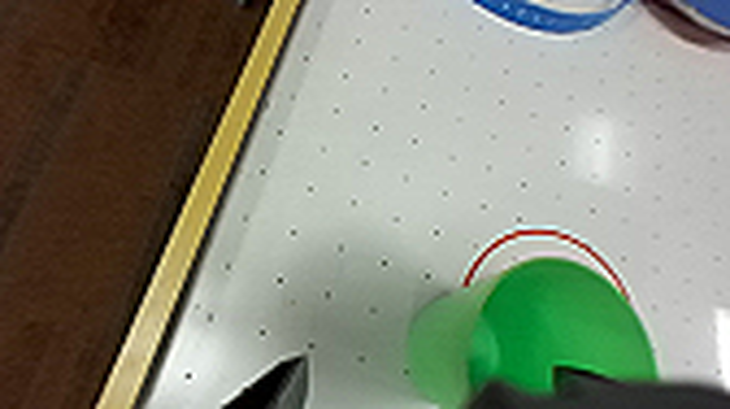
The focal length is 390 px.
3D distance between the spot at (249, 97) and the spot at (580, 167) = 22 cm
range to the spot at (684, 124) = 31 cm
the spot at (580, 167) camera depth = 27 cm
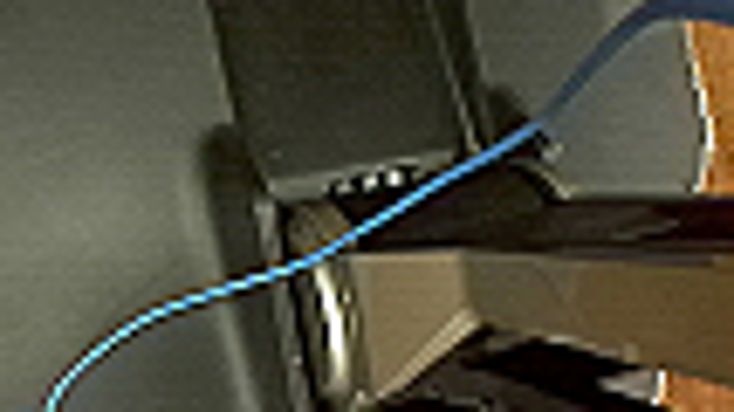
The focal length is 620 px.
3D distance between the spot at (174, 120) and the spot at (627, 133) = 36 cm
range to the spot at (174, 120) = 38 cm
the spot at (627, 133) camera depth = 52 cm
